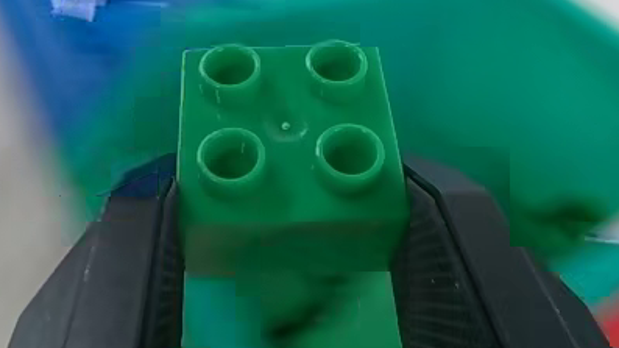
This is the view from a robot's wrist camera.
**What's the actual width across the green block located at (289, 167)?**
About 31 mm

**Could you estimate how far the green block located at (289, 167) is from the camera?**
About 87 mm

